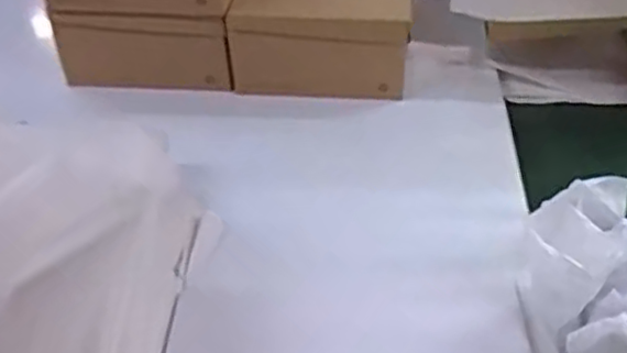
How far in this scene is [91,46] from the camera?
3.735 feet

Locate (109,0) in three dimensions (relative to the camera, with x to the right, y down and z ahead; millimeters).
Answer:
(-288, -250, 1114)

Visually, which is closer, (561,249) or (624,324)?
(624,324)

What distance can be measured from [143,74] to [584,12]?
676 mm

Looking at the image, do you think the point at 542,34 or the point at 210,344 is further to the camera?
the point at 542,34

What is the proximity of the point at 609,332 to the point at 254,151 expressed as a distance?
0.55 m

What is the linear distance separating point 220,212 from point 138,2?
36.4 cm

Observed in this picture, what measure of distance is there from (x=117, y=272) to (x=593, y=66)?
81.9 cm

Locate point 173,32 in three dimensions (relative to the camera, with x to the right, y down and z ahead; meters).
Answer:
(-0.199, -0.206, 1.111)

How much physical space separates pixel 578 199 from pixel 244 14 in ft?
1.78

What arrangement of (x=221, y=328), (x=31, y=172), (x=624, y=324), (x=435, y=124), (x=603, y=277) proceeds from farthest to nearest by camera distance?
1. (x=435, y=124)
2. (x=221, y=328)
3. (x=603, y=277)
4. (x=624, y=324)
5. (x=31, y=172)

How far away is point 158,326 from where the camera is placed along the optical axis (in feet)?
2.47

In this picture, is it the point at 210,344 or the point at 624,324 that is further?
the point at 210,344

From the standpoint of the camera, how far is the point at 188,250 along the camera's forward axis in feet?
2.85

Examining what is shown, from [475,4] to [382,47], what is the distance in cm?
15.2

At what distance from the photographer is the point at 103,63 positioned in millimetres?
1154

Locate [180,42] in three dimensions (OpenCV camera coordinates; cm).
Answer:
(-18.9, -19.3, 111.8)

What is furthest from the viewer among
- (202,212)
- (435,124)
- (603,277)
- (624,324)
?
(435,124)

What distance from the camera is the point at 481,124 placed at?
1043 mm

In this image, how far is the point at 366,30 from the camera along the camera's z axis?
1.04 meters

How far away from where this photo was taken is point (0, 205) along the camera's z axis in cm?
51.3

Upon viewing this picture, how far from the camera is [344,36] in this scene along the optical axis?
1061 mm

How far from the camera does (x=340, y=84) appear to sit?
44.15 inches
